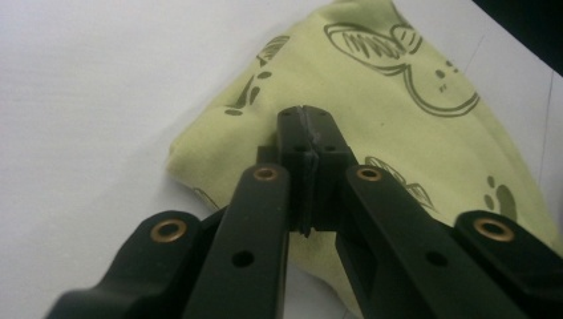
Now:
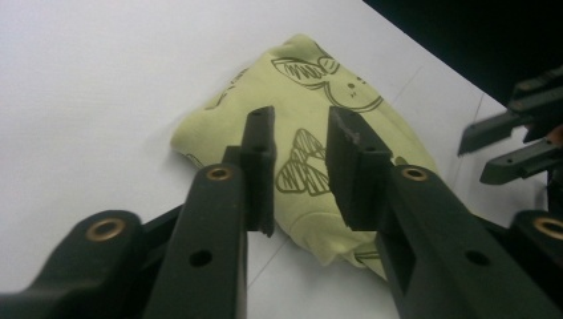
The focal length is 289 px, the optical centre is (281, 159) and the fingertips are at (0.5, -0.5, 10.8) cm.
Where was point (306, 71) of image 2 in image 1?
[376, 45]
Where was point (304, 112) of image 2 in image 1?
[374, 110]
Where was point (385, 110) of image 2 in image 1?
[482, 115]
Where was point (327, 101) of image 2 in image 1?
[406, 96]
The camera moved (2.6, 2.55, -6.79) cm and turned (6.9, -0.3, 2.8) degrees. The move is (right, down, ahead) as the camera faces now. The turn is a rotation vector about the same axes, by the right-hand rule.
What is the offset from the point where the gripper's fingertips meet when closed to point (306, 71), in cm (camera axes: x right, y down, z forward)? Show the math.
Match in image 1: (376, 45)
Lens distortion: small
Without the rotation = (376, 45) rotated by (-6.9, 0.3, -2.8) degrees = (369, 79)
Shift in x = 369 - 306 = 63 px
Pixels from centre = 369 - 281 = 88 px
Depth = (focal length × move right - pixels from centre × move ahead) / shift = (289 × 2.6 - 88 × (-6.79)) / 63 = (751.4 - (-597.52)) / 63 = 1348.92 / 63 = 21.4 cm
Right of the camera = (x - centre x) × depth / focal length = (306 - 281) × 21.4 / 289 = 1.9 cm
Down from the camera = (y - centre y) × depth / focal length = (71 - 159) × 21.4 / 289 = -6.5 cm
From the fingertips = (right, down, depth) - fingertips = (1.9, -6.5, 21.4) - (0.5, -0.5, 10.8) = (1.4, -6.0, 10.6) cm
Would closing now pinch that exact spot? no
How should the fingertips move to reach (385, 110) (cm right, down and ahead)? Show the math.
Match in image 1: (482, 115)
Lens distortion: small
Without the rotation = (482, 115) rotated by (-6.9, 0.3, -2.8) degrees = (480, 140)
Shift in x = 480 - 385 = 95 px
Pixels from centre = 480 - 281 = 199 px
Depth = (focal length × move right - pixels from centre × move ahead) / shift = (289 × 2.6 - 199 × (-6.79)) / 95 = (751.4 - (-1351.21)) / 95 = 2102.61 / 95 = 22.1 cm
Right of the camera = (x - centre x) × depth / focal length = (385 - 281) × 22.1 / 289 = 8.0 cm
Down from the camera = (y - centre y) × depth / focal length = (110 - 159) × 22.1 / 289 = -3.7 cm
From the fingertips = (right, down, depth) - fingertips = (8.0, -3.7, 22.1) - (0.5, -0.5, 10.8) = (7.5, -3.2, 11.3) cm
Would closing now pinch that exact spot? no
